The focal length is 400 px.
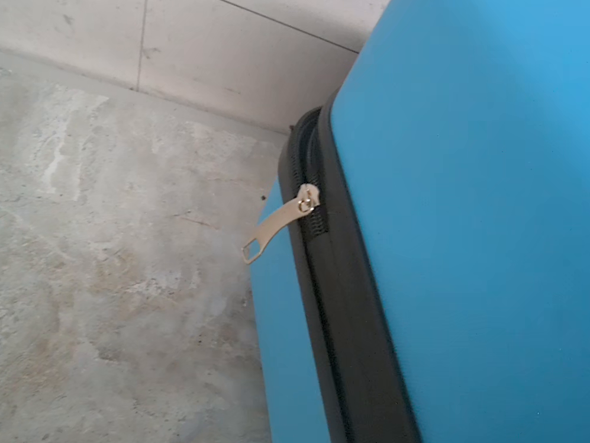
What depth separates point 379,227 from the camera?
0.435 feet

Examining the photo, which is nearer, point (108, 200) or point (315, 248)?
point (315, 248)

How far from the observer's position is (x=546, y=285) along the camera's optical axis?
82 mm

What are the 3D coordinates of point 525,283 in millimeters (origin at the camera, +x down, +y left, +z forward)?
(13, -49, 86)

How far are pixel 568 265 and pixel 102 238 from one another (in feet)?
0.751

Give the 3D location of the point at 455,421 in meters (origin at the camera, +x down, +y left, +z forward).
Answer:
(0.046, -0.039, 0.094)

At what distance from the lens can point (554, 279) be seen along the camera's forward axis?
81 millimetres

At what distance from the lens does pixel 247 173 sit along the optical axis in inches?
12.41

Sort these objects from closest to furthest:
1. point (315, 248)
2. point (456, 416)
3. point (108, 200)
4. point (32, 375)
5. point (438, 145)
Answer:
1. point (456, 416)
2. point (438, 145)
3. point (315, 248)
4. point (32, 375)
5. point (108, 200)

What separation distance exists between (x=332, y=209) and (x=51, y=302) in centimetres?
15.6

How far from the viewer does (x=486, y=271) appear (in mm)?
95

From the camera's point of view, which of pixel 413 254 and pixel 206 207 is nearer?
pixel 413 254

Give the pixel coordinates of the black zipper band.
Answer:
(350, 324)

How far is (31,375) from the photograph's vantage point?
0.178 metres

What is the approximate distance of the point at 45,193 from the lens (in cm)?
23.7

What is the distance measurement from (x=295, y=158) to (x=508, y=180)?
10.4 cm

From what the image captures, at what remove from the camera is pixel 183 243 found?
0.254 metres

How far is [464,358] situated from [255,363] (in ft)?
0.506
